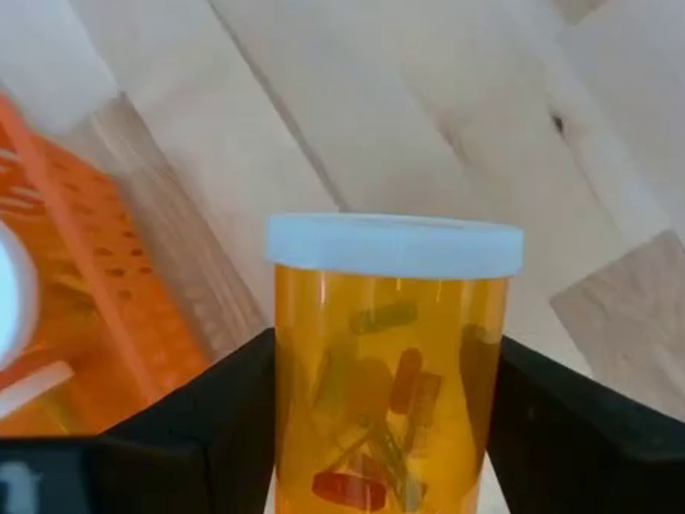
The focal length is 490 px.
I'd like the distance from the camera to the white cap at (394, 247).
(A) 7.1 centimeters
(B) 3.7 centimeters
A

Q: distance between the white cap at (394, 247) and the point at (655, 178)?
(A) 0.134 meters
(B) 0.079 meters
A

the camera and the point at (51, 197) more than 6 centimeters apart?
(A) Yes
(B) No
A

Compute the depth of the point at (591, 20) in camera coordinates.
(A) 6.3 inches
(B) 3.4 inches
A

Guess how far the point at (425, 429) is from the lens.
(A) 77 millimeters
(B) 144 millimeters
A

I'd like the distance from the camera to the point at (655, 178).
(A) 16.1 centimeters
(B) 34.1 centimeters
A

